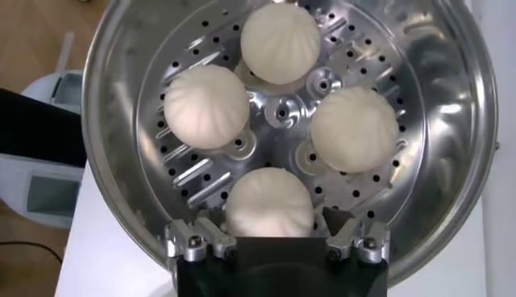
Measure the cream-white baozi at <353, 130> to the small round cream-white steamed bun at <206, 98>, straight line.
A) 12.2 centimeters B) 8.1 centimeters C) 5.4 centimeters
=> A)
Compute the depth of the cream-white baozi at <353, 130> in camera coordinates.
A) 11.1 centimeters B) 21.4 centimeters
=> B)
Let's figure out how wide the small round cream-white steamed bun at <206, 98> is.
A) 0.7 centimeters B) 3.4 centimeters C) 1.6 centimeters D) 7.3 centimeters
=> D)
